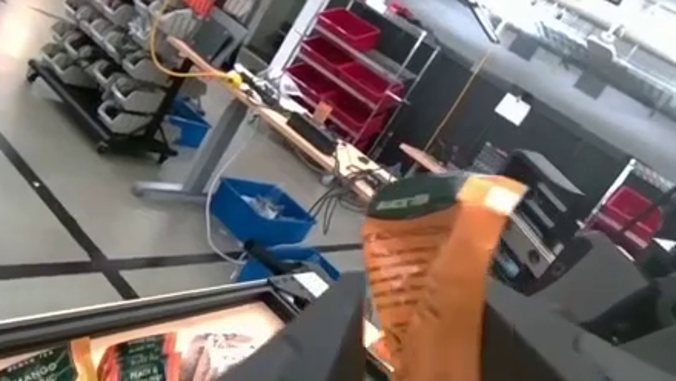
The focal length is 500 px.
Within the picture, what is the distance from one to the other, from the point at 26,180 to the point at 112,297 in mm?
781

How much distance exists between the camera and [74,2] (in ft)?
10.093

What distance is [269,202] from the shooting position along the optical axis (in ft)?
10.959

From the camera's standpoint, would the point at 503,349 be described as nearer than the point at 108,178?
Yes

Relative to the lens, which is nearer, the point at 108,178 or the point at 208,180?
the point at 108,178

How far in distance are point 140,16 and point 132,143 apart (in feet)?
2.421

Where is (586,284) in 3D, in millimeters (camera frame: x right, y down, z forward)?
(78, 30, 150)

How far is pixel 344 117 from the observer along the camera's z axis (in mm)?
5024

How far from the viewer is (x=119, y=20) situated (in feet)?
9.330

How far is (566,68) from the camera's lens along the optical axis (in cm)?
462.5

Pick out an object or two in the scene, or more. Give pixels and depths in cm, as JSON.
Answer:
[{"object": "sachet", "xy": [430, 291], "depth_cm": 9.1}]

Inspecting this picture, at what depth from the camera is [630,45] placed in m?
4.125

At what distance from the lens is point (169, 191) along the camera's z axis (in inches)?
112.33

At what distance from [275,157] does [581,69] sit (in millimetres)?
2956

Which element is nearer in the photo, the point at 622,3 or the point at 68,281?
the point at 68,281

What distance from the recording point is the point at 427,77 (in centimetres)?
503.5

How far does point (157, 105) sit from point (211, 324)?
8.674 ft

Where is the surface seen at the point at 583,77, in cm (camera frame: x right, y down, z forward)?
(229.9, -105.9, 455.1)
